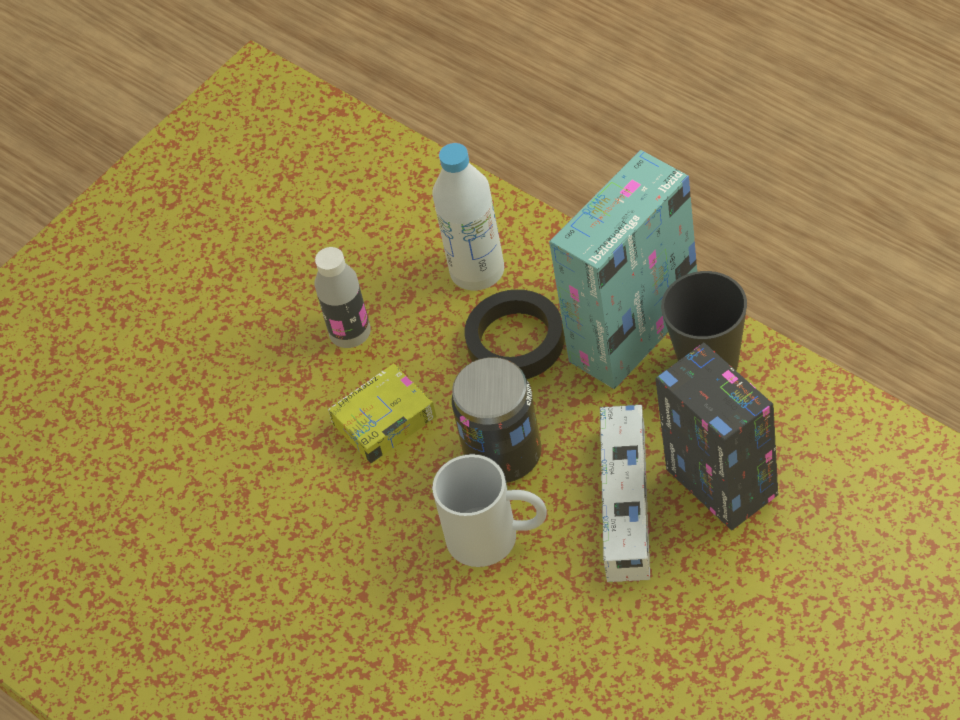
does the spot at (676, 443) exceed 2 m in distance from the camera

yes

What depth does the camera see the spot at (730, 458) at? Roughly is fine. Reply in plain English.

Relative to the camera, the spot at (730, 458) sits at a depth of 2.4 m.

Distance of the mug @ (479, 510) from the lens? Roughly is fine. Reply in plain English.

The mug @ (479, 510) lies at roughly 2.5 m from the camera.

